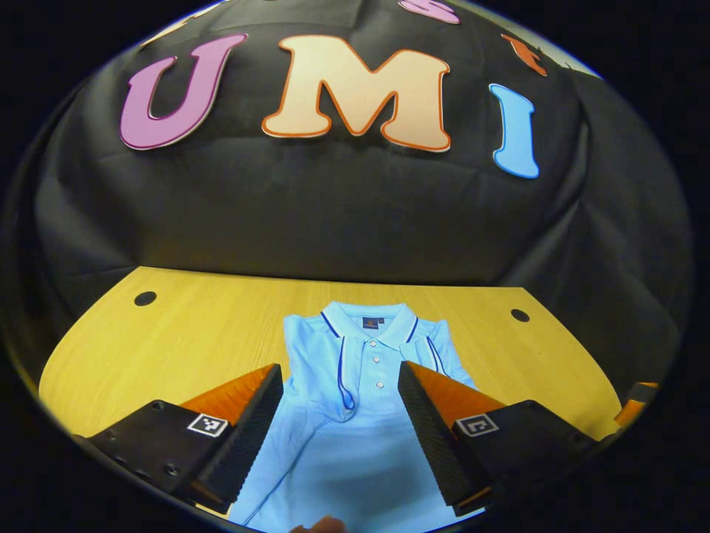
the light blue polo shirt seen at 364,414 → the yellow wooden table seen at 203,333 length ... 0.28 m
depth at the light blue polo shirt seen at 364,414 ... 0.22 m
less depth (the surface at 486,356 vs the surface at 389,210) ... The surface at 486,356
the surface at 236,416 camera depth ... 0.07 m
